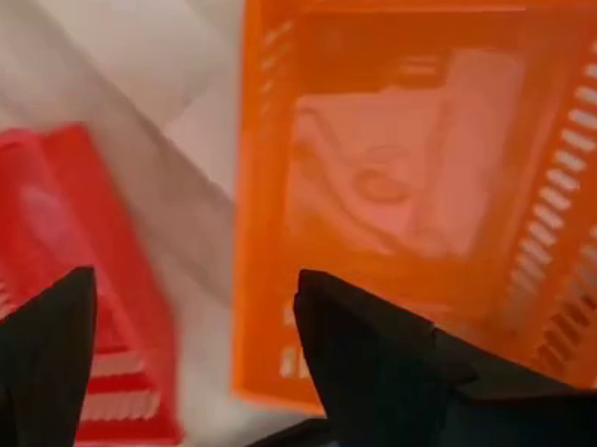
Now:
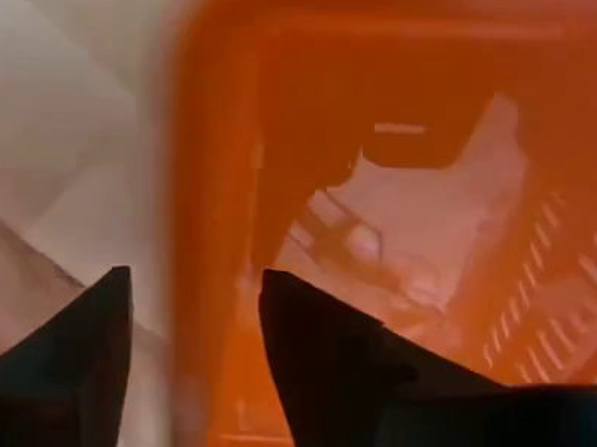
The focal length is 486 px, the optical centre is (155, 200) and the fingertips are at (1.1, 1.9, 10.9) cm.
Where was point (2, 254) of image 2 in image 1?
[151, 144]
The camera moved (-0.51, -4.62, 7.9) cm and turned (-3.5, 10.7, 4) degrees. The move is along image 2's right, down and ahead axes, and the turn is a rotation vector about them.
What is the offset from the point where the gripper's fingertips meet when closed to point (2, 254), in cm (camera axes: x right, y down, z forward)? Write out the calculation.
Match in image 1: (151, 144)
Lens distortion: small
Corrected for the turn = (151, 144) rotated by (3.5, -10.7, -4) degrees = (53, 116)
Shift in y = 116 - 254 = -138 px
Pixels from centre = 116 - 200 = -84 px
Depth = (focal length · move down - pixels from centre · move ahead) / shift = (486 · (-4.62) - (-84) · 7.9) / (-138) = (-2245.32 - (-663.6)) / (-138) = -1581.72 / (-138) = 11.5 cm
Right of the camera = (x - centre x) · depth / focal length = (2 - 155) · 11.5 / 486 = -3.6 cm
Down from the camera = (y - centre y) · depth / focal length = (254 - 200) · 11.5 / 486 = 1.3 cm
From the fingertips = (right, down, depth) - fingertips = (-3.6, 1.3, 11.5) - (1.1, 1.9, 10.9) = (-4.7, -0.6, 0.6) cm
Between the fingers? maybe
